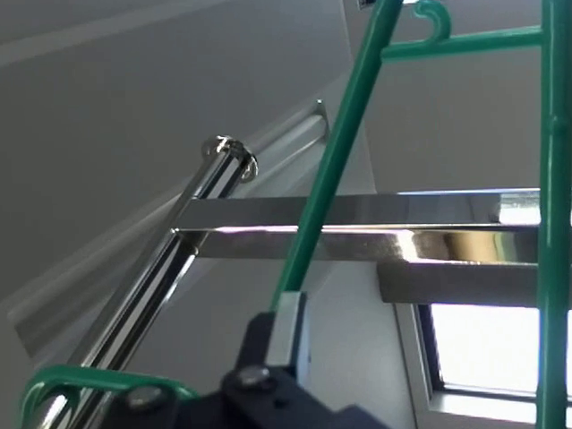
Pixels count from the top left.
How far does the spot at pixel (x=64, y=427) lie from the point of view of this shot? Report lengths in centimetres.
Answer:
27.2 centimetres
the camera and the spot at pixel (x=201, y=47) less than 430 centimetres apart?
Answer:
yes
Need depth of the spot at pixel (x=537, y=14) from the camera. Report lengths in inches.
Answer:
120.1 inches
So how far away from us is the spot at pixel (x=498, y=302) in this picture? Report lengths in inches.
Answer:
148.5 inches
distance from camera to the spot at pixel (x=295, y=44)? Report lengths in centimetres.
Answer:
224.4 centimetres
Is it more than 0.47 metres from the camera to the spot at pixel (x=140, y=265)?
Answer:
no
